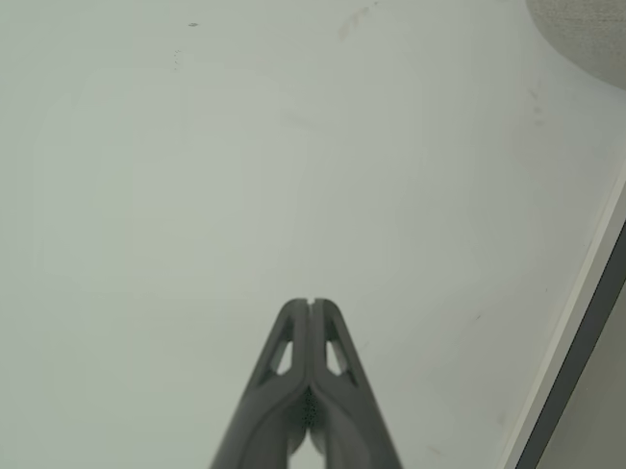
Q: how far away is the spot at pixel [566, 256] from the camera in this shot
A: Its depth is about 62.5 centimetres.
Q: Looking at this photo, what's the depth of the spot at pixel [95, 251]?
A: About 58.9 centimetres from the camera.
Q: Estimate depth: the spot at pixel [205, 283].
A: It's about 61.5 centimetres away.
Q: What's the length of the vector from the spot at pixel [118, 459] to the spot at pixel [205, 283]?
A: Roughly 37.6 centimetres.
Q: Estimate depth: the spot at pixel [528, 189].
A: Roughly 58.6 centimetres from the viewpoint.
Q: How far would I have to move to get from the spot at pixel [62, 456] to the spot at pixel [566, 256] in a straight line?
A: About 83.1 centimetres, straight-line.
